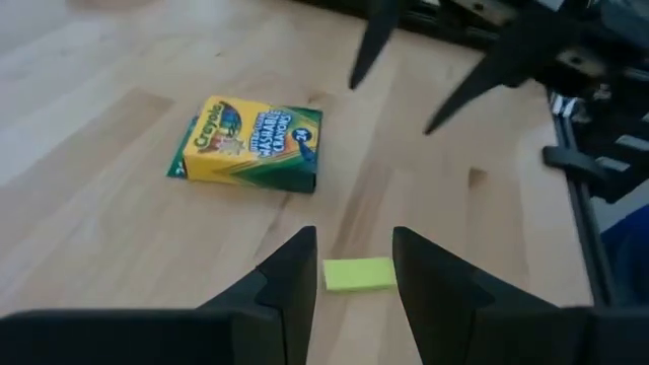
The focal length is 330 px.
Say the depth of pixel [478, 94]. Use cm. -> 17.0 cm
Is pixel [85, 295] out past 41 cm from the camera? -> no
Of pixel [75, 39] and pixel [370, 318], which one is farther from the camera? -> pixel [75, 39]
Which one's nearer, pixel [6, 129] or pixel [125, 246]? -> pixel [125, 246]
Report the depth value at pixel [176, 265]. Use cm. -> 21.0 cm
Estimate, in the real 3D scene, the distance from pixel [478, 94] to pixel [125, 246]. Use cm. -> 23.2 cm
